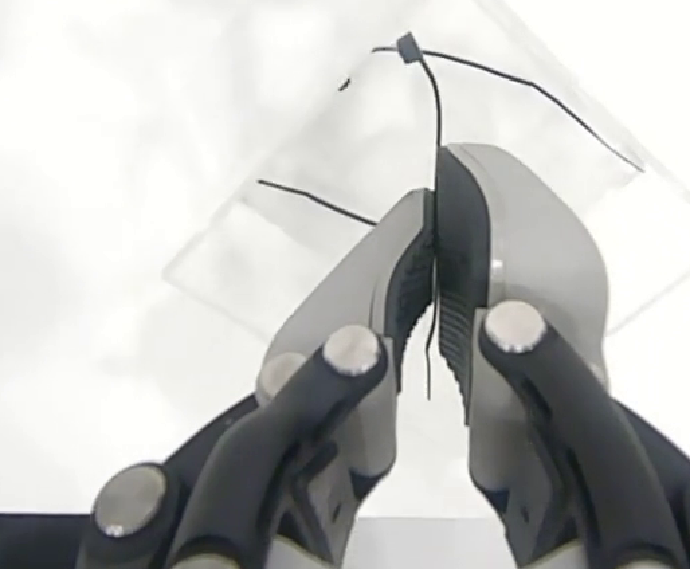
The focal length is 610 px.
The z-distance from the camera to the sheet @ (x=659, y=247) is 7 inches.
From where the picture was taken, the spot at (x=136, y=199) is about 7 inches away.
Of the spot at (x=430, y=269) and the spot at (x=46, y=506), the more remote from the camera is the spot at (x=46, y=506).
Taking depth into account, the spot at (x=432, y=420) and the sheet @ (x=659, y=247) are 4 inches apart.
